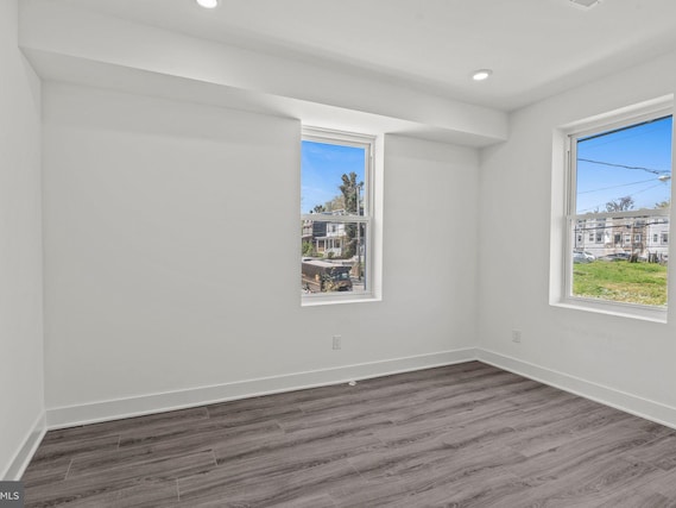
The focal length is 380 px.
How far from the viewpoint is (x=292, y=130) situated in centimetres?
335

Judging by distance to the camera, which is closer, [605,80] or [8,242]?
[8,242]

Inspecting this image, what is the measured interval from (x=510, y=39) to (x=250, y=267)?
254 centimetres

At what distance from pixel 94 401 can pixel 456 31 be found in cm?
357

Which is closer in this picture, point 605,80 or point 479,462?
point 479,462

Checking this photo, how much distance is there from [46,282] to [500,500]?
304cm

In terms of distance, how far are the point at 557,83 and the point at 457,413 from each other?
2884mm

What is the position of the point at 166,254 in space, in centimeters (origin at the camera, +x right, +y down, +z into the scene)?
(-131, 0, 288)

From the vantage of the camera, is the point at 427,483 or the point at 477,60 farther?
the point at 477,60

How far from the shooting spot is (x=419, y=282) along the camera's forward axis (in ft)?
13.4

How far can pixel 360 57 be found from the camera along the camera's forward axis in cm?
290

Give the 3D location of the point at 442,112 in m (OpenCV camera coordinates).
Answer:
(0.97, -1.32, 3.64)

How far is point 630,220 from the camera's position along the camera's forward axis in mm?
3303

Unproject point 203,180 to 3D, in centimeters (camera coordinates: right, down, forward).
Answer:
(-107, -58, 300)

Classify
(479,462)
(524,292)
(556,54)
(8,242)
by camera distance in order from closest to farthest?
(8,242) → (479,462) → (556,54) → (524,292)

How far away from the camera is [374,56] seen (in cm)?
289

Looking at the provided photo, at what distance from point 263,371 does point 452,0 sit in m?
2.98

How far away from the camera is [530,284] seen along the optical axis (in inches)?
153

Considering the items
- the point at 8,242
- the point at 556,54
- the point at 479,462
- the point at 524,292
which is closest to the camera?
the point at 8,242

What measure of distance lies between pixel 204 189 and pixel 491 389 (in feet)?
9.94

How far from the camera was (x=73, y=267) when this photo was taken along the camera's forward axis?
260 centimetres

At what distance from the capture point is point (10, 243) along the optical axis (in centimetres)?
196

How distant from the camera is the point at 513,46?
278 cm
